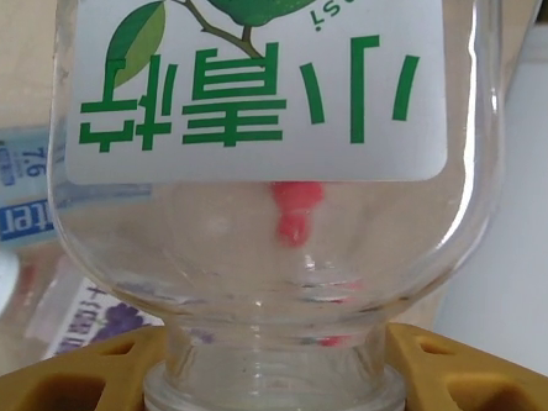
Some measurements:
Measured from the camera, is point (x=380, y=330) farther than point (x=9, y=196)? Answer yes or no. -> no
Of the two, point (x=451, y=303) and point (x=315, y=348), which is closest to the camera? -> point (x=315, y=348)
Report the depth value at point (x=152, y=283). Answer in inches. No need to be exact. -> 3
